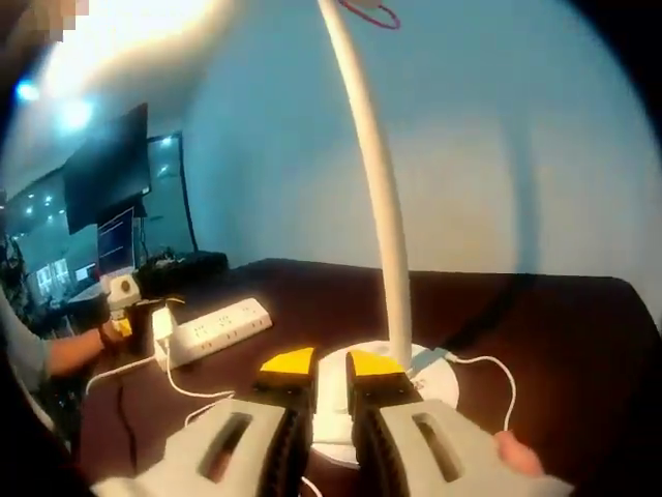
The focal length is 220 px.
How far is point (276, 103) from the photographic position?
64.6cm

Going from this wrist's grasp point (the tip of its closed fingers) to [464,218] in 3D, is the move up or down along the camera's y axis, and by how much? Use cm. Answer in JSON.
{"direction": "up", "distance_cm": 11.7}

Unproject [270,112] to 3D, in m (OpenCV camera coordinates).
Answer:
(-0.234, -0.520, 0.684)

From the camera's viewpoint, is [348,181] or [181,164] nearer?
[348,181]

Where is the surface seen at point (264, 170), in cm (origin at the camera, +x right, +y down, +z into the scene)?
(-27.2, -31.8, 80.3)

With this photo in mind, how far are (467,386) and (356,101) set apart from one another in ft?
0.79

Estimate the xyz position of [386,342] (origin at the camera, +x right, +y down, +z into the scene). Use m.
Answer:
(0.059, 0.101, 0.220)

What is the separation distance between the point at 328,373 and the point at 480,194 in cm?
39.1

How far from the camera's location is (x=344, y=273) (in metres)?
0.53

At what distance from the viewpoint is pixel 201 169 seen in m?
1.47

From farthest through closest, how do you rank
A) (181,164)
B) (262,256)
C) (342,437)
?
(181,164) → (262,256) → (342,437)

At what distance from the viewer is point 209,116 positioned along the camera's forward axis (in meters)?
1.15

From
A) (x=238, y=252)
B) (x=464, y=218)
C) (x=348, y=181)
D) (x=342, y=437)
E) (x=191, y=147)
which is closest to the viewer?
(x=342, y=437)

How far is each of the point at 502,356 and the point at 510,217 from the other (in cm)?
27.5

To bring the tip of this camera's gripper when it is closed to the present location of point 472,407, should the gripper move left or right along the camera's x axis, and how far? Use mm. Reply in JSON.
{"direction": "right", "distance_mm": 101}

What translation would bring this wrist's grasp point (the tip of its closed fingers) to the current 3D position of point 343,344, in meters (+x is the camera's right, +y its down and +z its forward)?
(0.003, 0.062, 0.127)

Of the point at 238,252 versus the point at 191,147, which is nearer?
the point at 238,252

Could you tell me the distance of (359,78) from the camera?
11.0cm

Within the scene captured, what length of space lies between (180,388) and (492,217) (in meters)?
0.56

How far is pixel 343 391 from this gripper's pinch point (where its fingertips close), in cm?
7.5

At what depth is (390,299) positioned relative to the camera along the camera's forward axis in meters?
0.15

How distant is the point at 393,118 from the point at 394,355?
0.46 meters

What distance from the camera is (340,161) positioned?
1.785 feet

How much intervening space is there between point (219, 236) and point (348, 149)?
125.6cm

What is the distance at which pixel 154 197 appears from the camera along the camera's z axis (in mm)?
1889

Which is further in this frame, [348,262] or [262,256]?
[262,256]

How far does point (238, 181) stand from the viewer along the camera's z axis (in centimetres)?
99.9
